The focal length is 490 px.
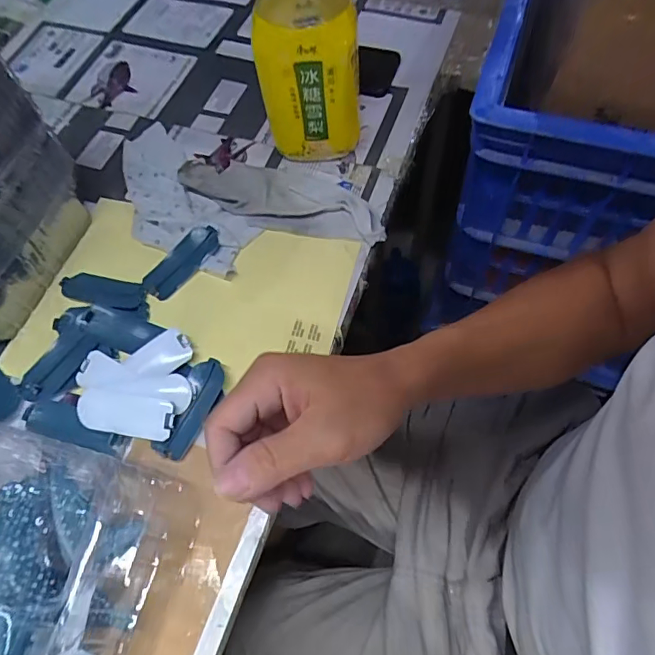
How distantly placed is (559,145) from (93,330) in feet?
1.431

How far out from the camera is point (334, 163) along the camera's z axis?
0.538 metres

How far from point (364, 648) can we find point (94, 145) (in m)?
0.619

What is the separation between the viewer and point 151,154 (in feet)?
1.783

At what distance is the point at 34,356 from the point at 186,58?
416 mm

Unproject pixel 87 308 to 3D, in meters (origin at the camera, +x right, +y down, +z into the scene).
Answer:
(-0.214, -0.017, 0.438)

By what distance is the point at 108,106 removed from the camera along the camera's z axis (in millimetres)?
598

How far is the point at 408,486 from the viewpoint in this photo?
0.536 m

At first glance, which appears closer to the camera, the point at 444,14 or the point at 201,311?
the point at 201,311

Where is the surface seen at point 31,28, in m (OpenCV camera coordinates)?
(-0.416, -0.419, 0.689)

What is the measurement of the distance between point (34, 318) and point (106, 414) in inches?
5.24

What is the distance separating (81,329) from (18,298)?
2.61 inches

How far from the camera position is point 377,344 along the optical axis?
1151 mm

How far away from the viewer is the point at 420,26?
2.083ft

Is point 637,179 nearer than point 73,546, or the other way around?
point 73,546

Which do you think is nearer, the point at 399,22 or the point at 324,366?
the point at 324,366

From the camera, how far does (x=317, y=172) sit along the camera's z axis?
0.528 meters

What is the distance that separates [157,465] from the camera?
1.270ft

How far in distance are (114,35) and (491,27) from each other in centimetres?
49.2

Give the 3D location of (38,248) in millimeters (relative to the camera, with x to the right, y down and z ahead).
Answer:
(-262, -72, 445)

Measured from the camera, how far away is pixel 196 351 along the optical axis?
0.438 m

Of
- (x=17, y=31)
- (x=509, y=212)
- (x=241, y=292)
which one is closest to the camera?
(x=241, y=292)

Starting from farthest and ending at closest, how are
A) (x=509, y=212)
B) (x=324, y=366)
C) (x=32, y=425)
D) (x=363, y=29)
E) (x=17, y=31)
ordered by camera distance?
(x=17, y=31) → (x=363, y=29) → (x=509, y=212) → (x=32, y=425) → (x=324, y=366)
